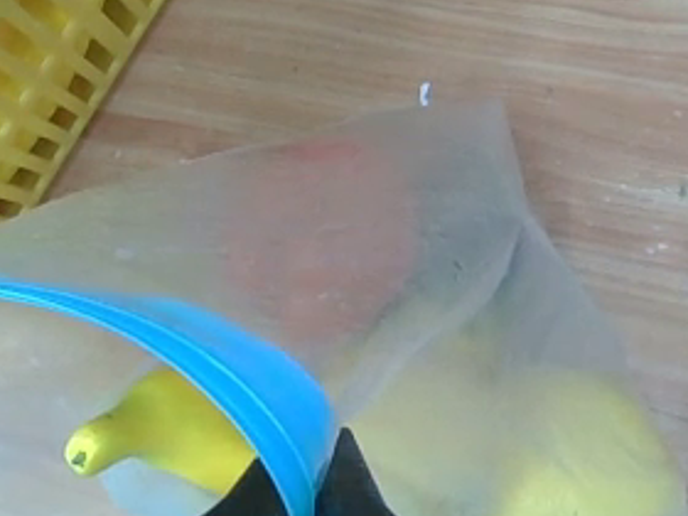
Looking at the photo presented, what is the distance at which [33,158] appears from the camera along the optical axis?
1.263 ft

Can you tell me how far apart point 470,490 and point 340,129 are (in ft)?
0.527

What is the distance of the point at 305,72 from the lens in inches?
16.28

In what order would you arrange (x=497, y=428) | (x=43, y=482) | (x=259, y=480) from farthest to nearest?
1. (x=43, y=482)
2. (x=497, y=428)
3. (x=259, y=480)

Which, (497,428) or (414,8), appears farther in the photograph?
(414,8)

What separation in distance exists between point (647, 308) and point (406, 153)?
0.114 meters

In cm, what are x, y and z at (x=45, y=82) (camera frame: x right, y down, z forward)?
(-11.1, -6.5, 36.2)

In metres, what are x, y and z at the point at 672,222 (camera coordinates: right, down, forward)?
(0.130, -0.014, 0.378)

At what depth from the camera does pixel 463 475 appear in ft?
1.104

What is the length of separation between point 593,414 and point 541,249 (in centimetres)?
7.1

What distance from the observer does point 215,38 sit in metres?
0.423

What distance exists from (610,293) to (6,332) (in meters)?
0.256

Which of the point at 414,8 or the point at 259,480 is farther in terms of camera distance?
the point at 414,8

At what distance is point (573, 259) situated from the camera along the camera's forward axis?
0.381 metres

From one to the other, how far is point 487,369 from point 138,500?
0.497ft

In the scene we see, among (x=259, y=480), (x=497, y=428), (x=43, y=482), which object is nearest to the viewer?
(x=259, y=480)

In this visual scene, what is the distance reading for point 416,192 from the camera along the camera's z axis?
383 mm

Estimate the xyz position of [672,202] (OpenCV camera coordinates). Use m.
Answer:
(0.130, -0.021, 0.379)

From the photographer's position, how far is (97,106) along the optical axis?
1.348ft

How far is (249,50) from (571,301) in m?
0.173

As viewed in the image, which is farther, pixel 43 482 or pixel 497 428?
pixel 43 482

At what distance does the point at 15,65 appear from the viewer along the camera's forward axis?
0.337 metres

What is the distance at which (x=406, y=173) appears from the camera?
38.9 cm
